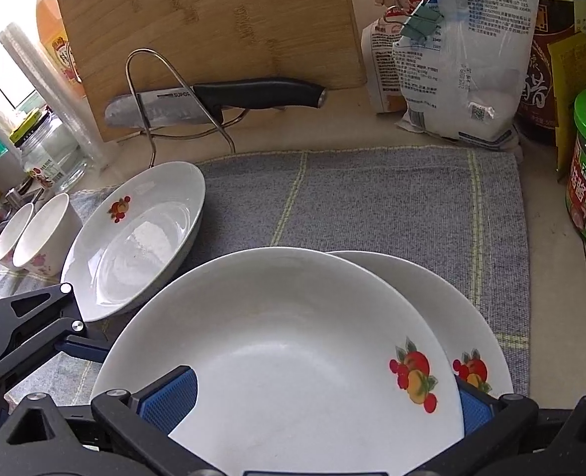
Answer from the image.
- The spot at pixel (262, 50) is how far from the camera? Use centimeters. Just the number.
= 30.0
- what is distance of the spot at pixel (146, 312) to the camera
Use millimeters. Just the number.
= 175
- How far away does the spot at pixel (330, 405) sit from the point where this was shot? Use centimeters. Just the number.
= 14.0
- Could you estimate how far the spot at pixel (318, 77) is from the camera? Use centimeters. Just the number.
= 29.5
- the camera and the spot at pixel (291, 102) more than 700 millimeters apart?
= nope
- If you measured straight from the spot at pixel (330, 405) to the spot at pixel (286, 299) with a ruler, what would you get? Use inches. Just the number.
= 2.0
